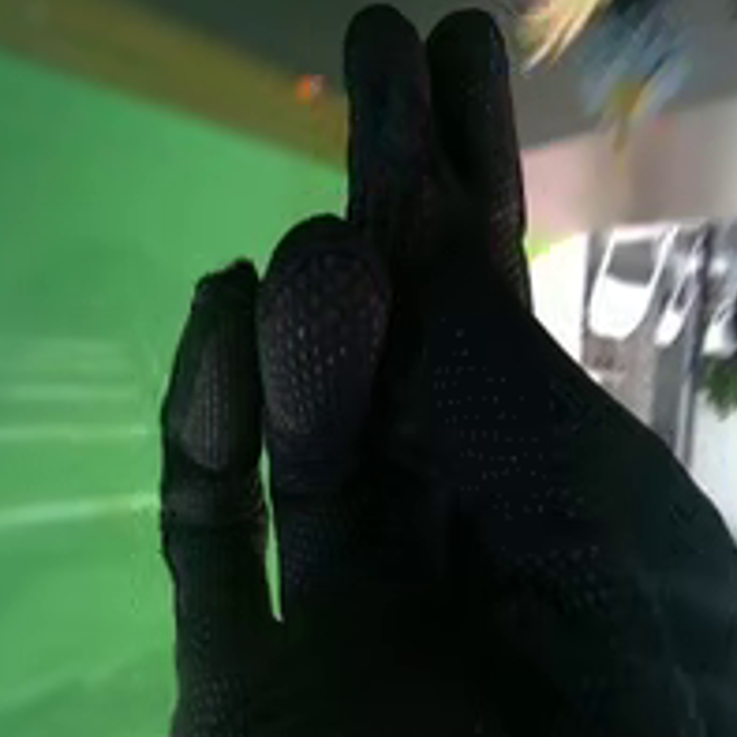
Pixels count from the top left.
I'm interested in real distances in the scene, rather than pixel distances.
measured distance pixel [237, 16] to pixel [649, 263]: 248.8 centimeters
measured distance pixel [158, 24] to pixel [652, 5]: 23.5 centimeters
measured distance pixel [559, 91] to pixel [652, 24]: 8.1 centimeters
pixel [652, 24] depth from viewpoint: 16.0 centimeters
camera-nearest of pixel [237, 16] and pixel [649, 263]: pixel [237, 16]
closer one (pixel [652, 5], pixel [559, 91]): pixel [652, 5]
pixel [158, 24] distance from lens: 23.0 centimeters
